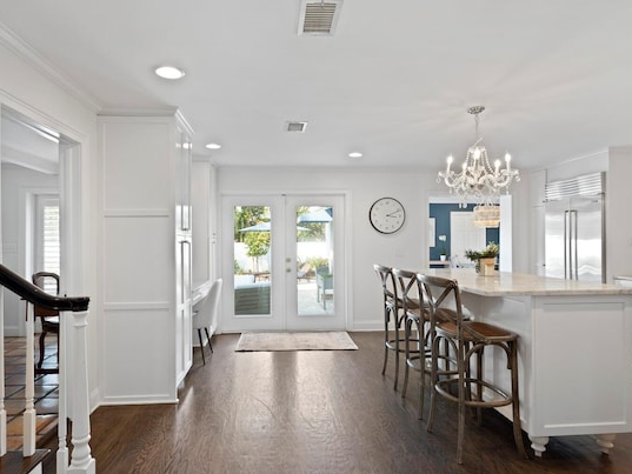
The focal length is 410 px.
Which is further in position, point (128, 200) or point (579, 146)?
point (579, 146)

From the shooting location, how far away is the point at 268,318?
232 inches

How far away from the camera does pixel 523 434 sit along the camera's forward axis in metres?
2.76

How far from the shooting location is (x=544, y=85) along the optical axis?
2.92 metres

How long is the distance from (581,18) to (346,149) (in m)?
2.95

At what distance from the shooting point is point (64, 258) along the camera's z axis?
9.41 ft

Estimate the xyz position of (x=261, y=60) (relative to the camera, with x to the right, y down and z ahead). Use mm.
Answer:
(-327, -1057, 2454)

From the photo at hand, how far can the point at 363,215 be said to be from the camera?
6030 millimetres

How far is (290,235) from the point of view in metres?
5.93

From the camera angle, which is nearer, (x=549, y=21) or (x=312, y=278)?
(x=549, y=21)

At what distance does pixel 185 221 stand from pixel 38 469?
7.42 ft

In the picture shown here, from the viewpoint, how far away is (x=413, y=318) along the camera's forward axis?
3.26 meters

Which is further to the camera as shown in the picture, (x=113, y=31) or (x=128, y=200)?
(x=128, y=200)

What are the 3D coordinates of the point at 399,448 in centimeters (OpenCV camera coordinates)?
(52, 133, 258)

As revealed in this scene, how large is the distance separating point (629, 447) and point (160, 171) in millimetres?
3784

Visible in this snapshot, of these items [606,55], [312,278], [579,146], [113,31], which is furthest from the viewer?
[312,278]

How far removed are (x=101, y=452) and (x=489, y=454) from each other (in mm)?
2377

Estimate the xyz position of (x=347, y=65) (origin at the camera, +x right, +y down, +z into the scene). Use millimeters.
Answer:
(192, -1056, 2544)

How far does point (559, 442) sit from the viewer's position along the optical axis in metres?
2.68

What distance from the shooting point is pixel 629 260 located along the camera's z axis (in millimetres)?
5042

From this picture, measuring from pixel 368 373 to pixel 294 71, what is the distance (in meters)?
2.88

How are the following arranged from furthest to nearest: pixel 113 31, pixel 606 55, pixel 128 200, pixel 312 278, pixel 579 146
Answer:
pixel 312 278 > pixel 579 146 > pixel 128 200 > pixel 606 55 > pixel 113 31

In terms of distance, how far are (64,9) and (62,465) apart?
2181 millimetres
